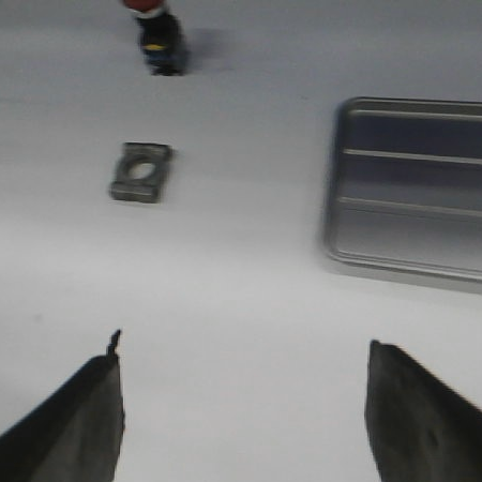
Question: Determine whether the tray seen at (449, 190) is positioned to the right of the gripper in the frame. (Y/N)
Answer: Y

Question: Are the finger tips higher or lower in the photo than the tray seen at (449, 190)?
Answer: Lower.

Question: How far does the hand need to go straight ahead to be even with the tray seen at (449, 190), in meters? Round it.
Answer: Roughly 0.25 m.

